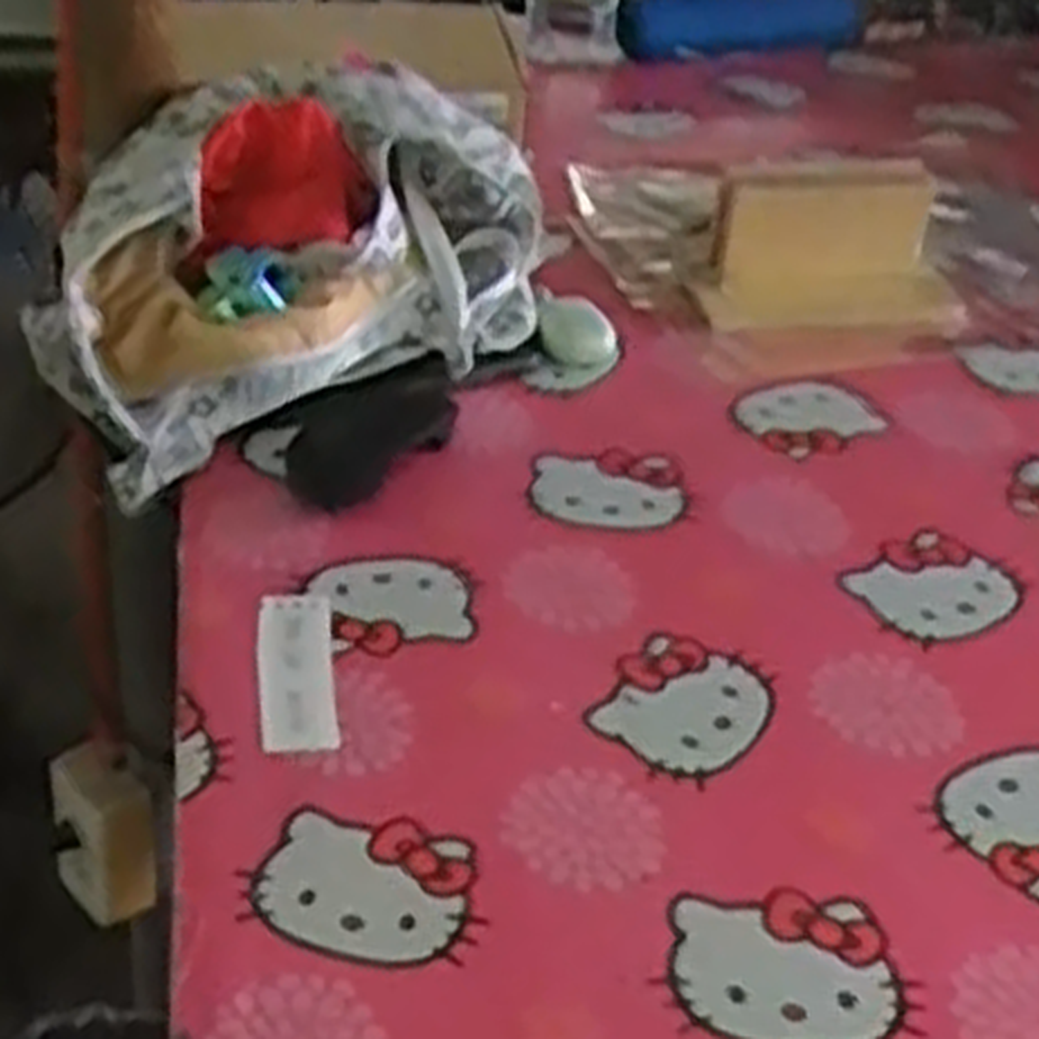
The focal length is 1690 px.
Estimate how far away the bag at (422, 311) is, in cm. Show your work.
Edge pixels: (31, 357), (526, 156)
Physical size ≈ 30.3 cm
Size in the image = √((526 - 31)² + (357 - 156)²) = 534 px
Distance from the camera = focal length · physical size / size in the image = 1690 · 30.3 / 534 = 95.9 cm
